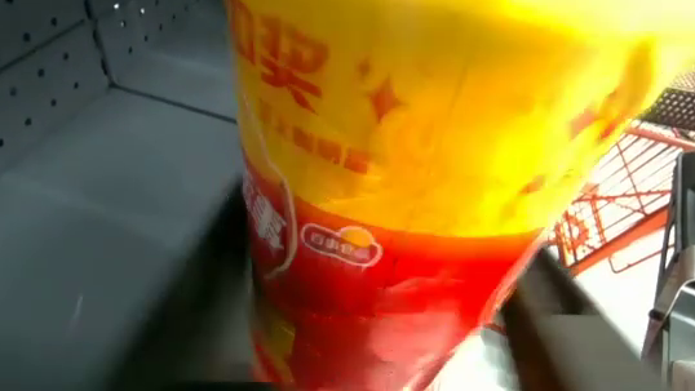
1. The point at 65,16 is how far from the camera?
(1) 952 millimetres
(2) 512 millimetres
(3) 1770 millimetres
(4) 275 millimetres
(4) 275 millimetres
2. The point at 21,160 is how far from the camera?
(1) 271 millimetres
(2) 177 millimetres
(1) 271 millimetres
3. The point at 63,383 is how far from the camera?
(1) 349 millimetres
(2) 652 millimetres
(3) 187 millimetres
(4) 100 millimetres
(3) 187 millimetres
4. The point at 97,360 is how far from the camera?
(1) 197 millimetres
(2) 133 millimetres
(1) 197 millimetres
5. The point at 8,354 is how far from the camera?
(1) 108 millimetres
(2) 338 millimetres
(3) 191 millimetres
(3) 191 millimetres
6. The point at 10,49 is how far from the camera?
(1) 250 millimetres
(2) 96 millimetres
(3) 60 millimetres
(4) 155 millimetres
(1) 250 millimetres
